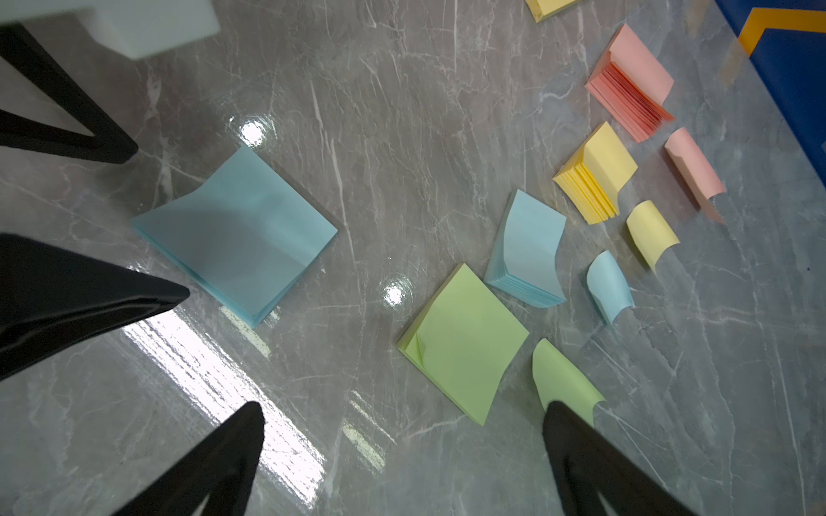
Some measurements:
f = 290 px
Between the green page at 563,384 and the curled yellow page at 652,233, the closer to the fingers is the green page.
